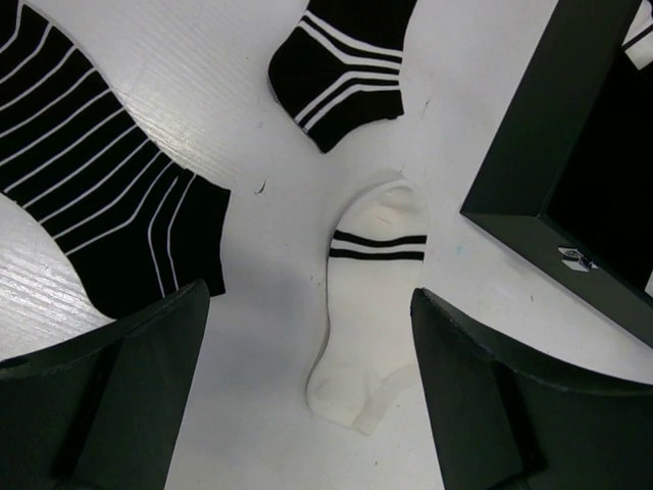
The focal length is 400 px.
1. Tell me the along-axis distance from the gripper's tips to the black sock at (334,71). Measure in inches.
7.2 inches
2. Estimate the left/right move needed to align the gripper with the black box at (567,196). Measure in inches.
right by 8.1 inches
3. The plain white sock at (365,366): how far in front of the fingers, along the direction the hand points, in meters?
0.044 meters
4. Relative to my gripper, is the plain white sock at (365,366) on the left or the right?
right
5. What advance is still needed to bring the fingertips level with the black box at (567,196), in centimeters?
16.3 centimeters
